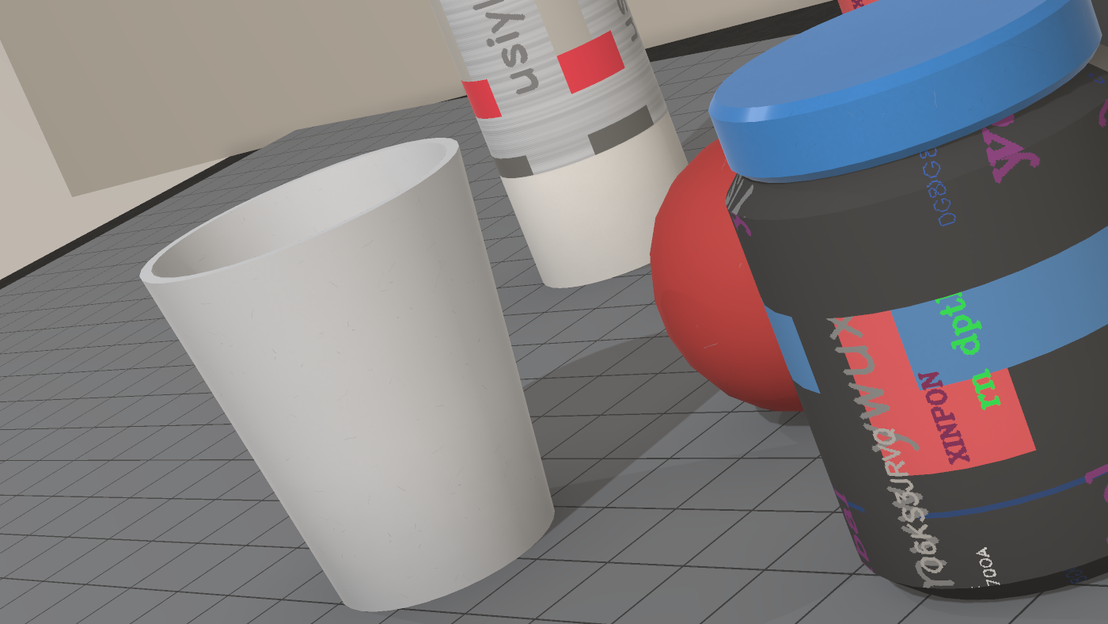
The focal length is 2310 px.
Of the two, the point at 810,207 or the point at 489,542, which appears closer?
the point at 810,207

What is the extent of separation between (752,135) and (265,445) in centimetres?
16.9

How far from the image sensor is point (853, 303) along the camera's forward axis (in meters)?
0.415

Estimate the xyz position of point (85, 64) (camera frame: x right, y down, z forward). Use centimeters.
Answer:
(-119.6, -63.2, 590.7)

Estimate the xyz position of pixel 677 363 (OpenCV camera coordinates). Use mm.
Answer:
(34, 14, 642)

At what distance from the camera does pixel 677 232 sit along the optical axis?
54.1cm

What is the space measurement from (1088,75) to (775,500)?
14.4cm

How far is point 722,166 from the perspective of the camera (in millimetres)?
539

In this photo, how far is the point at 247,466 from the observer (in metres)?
0.707

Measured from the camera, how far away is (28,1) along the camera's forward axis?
233.02 inches

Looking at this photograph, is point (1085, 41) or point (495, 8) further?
point (495, 8)

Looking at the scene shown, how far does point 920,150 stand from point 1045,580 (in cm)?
8.4

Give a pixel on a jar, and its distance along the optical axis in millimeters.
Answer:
(940, 278), 406 millimeters

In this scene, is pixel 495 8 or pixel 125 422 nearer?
pixel 495 8

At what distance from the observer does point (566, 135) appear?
0.739m

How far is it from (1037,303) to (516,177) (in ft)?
1.189

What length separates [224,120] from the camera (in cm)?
573.2

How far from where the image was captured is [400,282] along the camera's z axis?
519 mm
